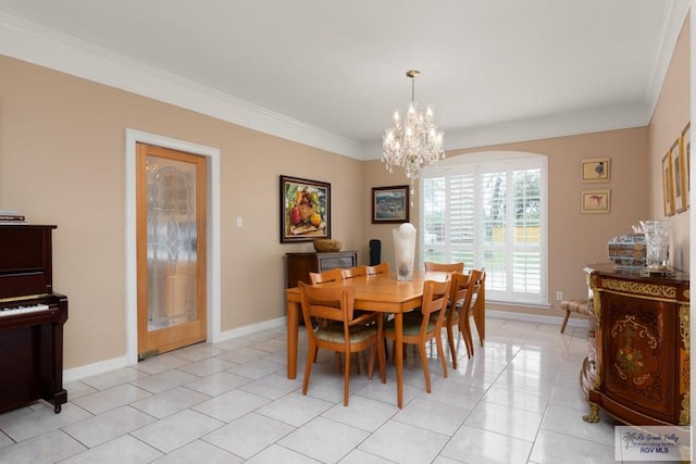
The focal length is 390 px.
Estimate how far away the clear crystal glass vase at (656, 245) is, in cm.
232.0
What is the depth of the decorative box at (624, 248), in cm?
248.4
